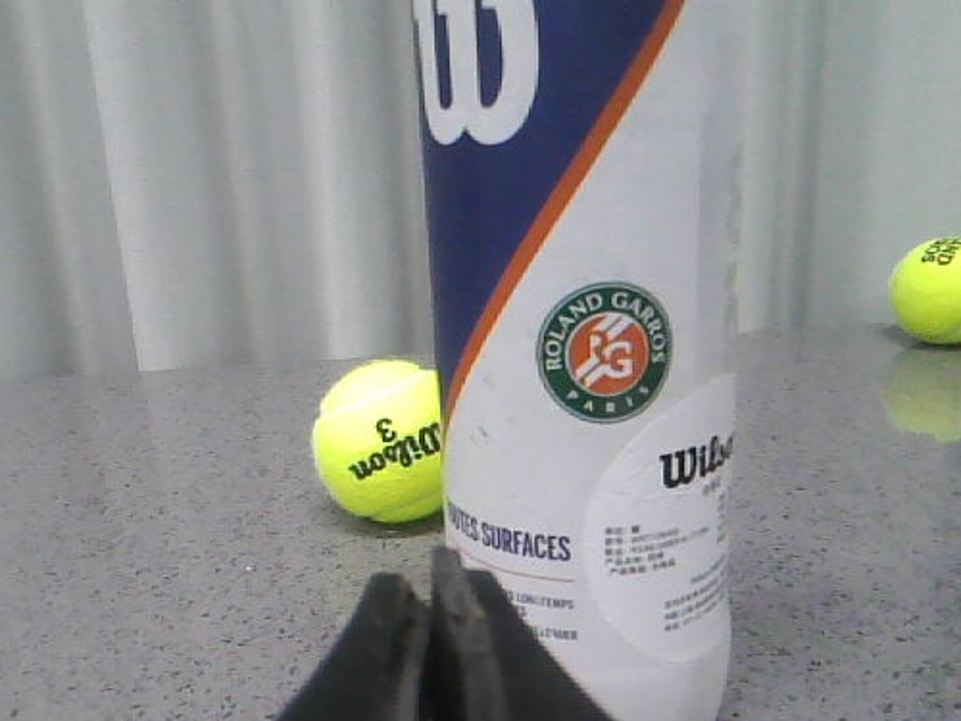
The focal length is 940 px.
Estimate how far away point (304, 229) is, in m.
0.648
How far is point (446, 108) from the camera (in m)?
0.196
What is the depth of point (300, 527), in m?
0.403
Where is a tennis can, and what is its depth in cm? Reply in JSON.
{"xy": [581, 120], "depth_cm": 18.1}
